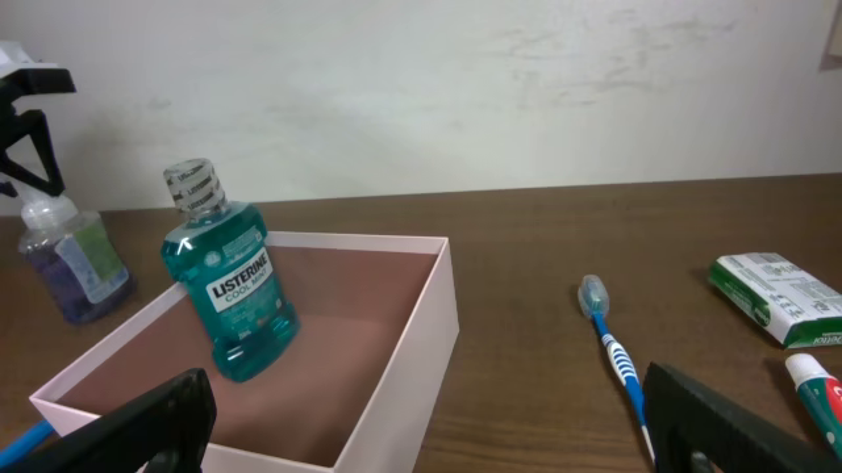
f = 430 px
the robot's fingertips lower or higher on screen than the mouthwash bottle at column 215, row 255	lower
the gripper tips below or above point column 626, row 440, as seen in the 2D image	above
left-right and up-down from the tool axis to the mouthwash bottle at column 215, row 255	left 14 centimeters; down 7 centimeters
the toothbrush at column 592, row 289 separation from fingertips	30 centimeters
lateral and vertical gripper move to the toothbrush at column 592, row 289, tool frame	right 15 centimeters; down 12 centimeters
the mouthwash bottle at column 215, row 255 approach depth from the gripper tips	19 centimeters
